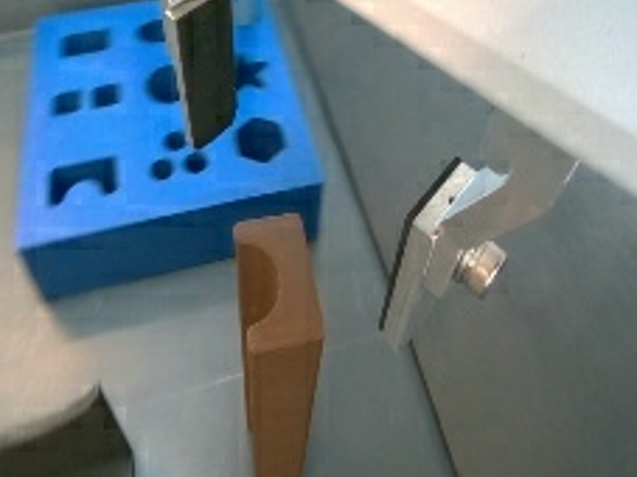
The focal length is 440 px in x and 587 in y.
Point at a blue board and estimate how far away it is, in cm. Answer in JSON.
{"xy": [105, 195], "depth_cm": 32.6}
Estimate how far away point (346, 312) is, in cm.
34.6
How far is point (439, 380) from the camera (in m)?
0.305
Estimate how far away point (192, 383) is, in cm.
31.7
